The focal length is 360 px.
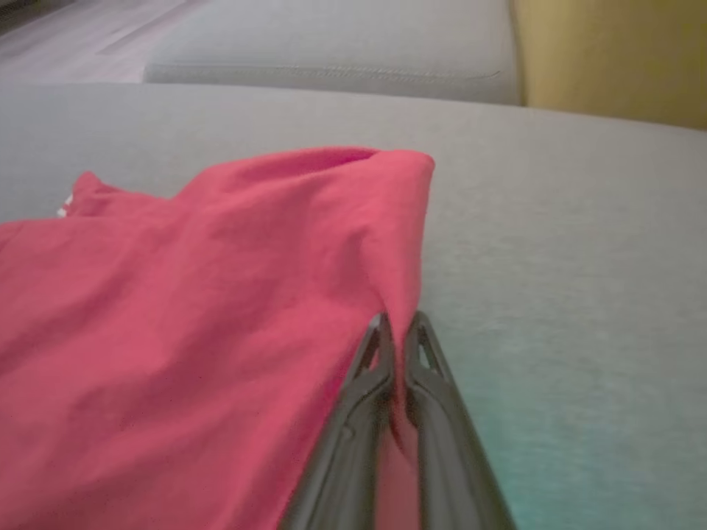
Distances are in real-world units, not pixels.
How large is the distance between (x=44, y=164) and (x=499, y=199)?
0.328 meters

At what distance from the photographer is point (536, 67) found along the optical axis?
460mm

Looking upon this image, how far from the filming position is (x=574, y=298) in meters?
0.169

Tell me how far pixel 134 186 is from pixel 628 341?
302 mm

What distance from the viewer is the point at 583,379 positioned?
0.142 metres

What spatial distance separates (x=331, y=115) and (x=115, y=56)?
5.756 ft

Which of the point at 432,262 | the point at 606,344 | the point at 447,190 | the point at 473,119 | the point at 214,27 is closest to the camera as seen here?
the point at 606,344

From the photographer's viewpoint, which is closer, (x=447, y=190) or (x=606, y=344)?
(x=606, y=344)

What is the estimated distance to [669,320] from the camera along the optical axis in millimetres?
158

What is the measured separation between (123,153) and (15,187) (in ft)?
0.240

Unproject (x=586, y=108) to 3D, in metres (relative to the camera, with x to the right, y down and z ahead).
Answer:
(0.268, -0.182, 0.400)

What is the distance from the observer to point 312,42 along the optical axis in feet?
1.710

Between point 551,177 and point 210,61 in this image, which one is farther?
point 210,61

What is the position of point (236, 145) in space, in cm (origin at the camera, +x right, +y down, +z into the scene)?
(-8.5, -8.8, 28.6)

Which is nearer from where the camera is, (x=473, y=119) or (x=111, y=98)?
(x=473, y=119)

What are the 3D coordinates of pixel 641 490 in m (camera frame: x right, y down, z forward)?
(0.106, 0.083, 0.114)

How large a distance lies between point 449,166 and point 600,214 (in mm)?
101

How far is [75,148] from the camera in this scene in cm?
30.4

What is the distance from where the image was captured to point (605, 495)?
0.376ft

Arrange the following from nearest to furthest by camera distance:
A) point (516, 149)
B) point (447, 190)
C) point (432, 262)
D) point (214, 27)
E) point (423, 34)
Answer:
point (432, 262), point (447, 190), point (516, 149), point (423, 34), point (214, 27)

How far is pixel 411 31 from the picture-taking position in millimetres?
523

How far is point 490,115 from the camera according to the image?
31.0cm

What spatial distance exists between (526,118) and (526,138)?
0.039m
